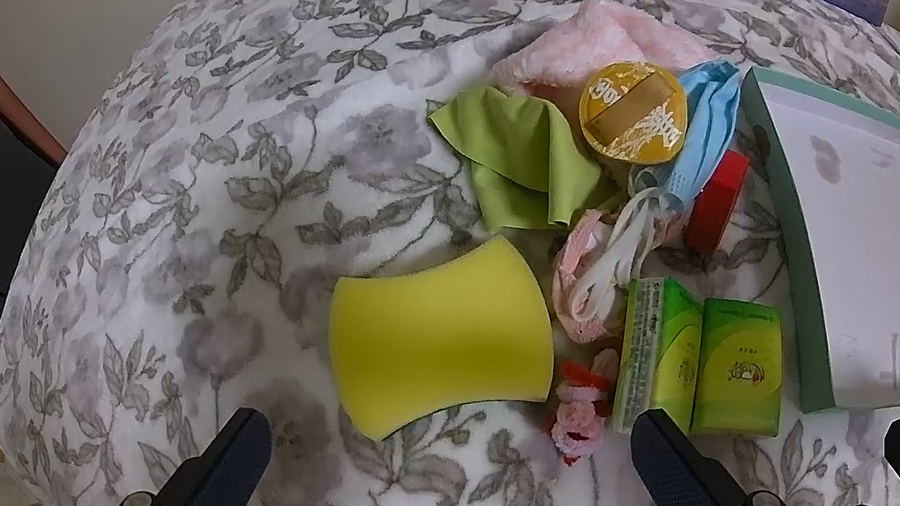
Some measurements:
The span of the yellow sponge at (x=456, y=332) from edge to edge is 0.06m.
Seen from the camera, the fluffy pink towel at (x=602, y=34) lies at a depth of 0.19m.
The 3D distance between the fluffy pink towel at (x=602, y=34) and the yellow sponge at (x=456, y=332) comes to 0.18m.
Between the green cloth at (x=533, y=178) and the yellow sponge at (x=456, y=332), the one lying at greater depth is the green cloth.
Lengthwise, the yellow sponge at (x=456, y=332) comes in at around 0.10m.
